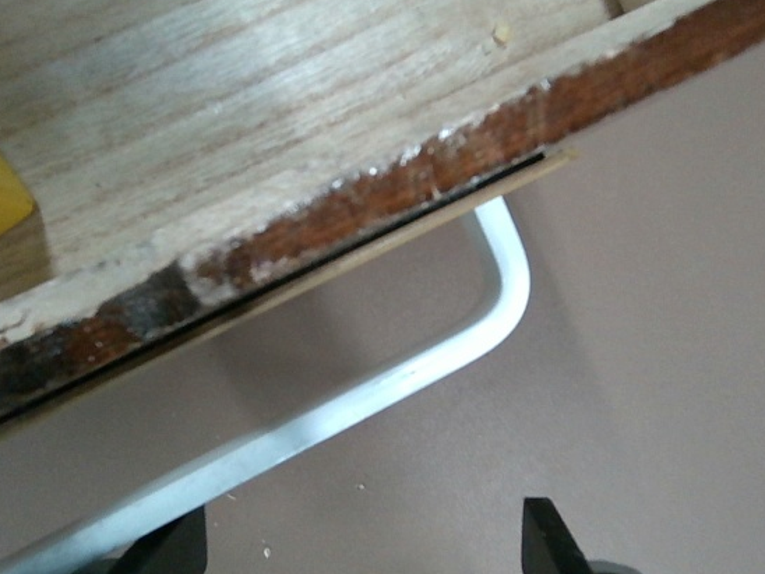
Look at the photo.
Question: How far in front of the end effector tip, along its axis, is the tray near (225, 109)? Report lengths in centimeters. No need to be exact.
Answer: Around 3 cm.

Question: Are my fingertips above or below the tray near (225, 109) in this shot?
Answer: Below.

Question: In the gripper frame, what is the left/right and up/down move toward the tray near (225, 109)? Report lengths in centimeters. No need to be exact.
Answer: 5 cm to the left, 13 cm up.

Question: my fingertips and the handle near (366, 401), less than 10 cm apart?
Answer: Yep.

